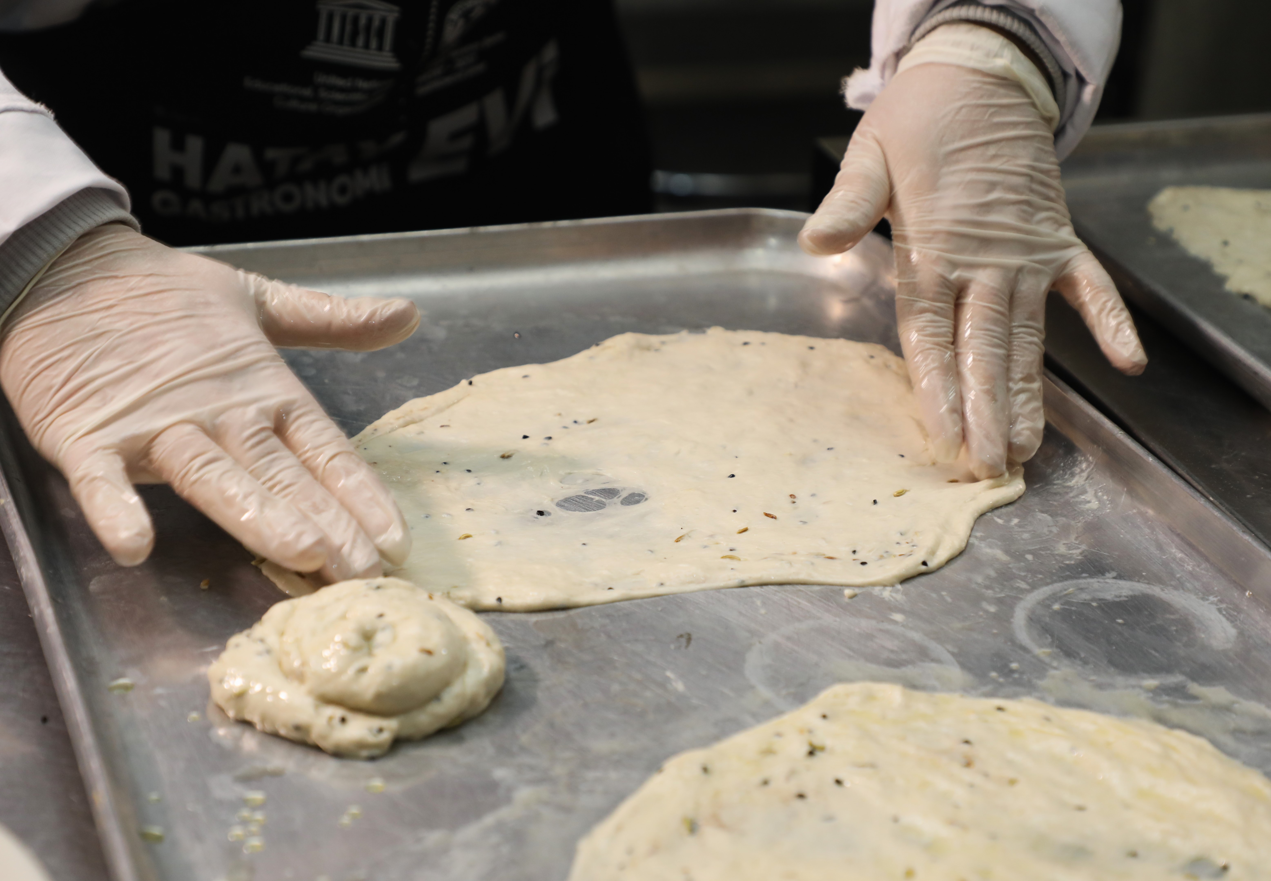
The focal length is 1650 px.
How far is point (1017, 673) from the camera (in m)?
0.578
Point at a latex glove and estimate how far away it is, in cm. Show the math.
Location: (971, 254)
Edges: (918, 67), (1028, 457)
Size in the image = √((1028 - 918)² + (457 - 67)²) = 405 px
Actual size ≈ 17.4 cm
Distance = focal length × actual size / size in the image = 1650 × 17.4 / 405 = 70.9 cm
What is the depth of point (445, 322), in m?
0.771
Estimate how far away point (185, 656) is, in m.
0.575
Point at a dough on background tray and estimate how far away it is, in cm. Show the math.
Location: (671, 476)
Edges: (264, 567), (1017, 470)
Size in the image = √((1017 - 264)² + (567 - 470)²) = 759 px
Actual size ≈ 30.7 cm
Distance = focal length × actual size / size in the image = 1650 × 30.7 / 759 = 66.7 cm
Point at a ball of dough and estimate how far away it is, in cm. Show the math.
Location: (360, 668)
Edges: (207, 678), (502, 655)
Size in the image = √((502 - 207)² + (678 - 655)²) = 296 px
Actual size ≈ 9.8 cm
Distance = focal length × actual size / size in the image = 1650 × 9.8 / 296 = 54.6 cm
